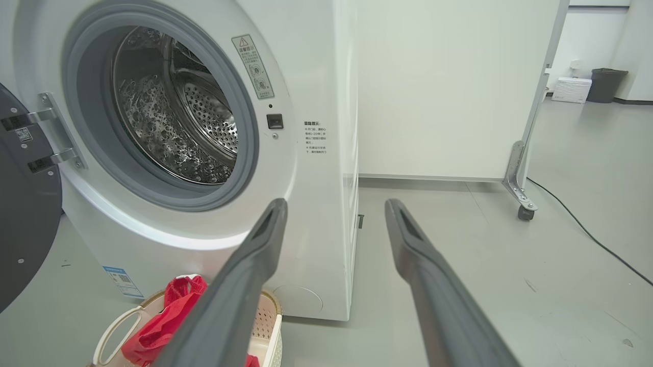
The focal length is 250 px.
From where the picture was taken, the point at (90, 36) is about 0.315 metres away.
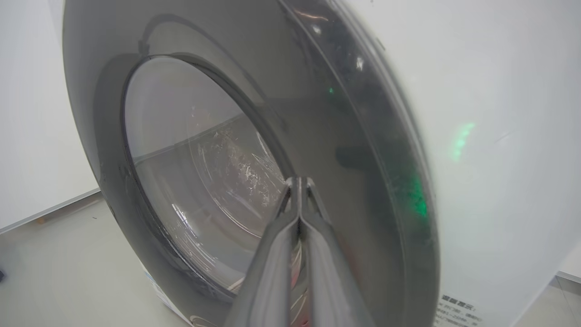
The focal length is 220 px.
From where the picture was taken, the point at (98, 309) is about 0.542 metres away.
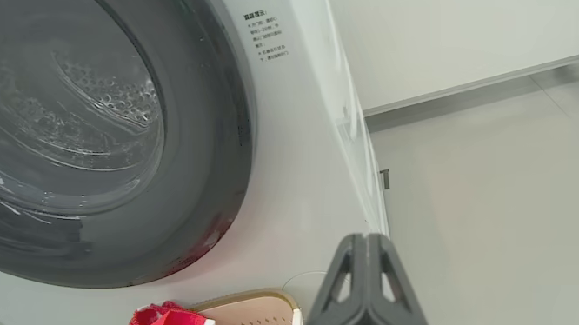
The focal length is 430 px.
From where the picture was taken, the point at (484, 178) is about 0.799 metres away.
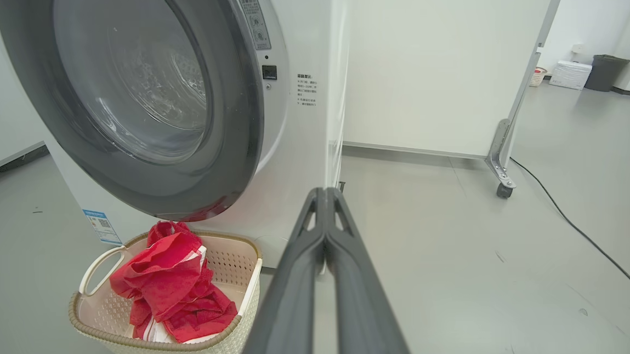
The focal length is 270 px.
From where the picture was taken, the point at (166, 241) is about 0.424 metres away.
